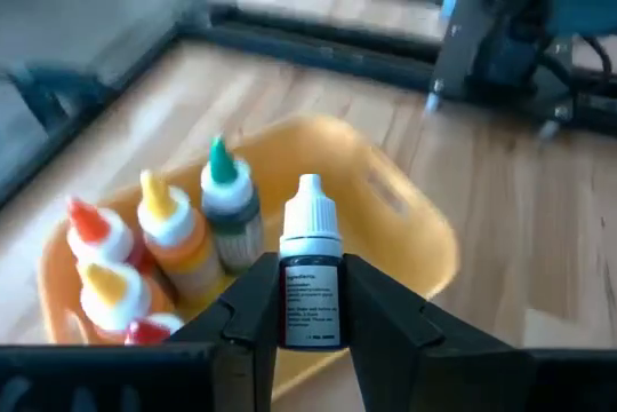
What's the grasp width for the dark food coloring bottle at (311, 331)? About 1.6 centimetres.
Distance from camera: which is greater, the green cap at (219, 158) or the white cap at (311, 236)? The green cap.
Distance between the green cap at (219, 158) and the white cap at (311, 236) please About 10.6 centimetres.
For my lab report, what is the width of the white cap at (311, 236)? About 1.4 centimetres.
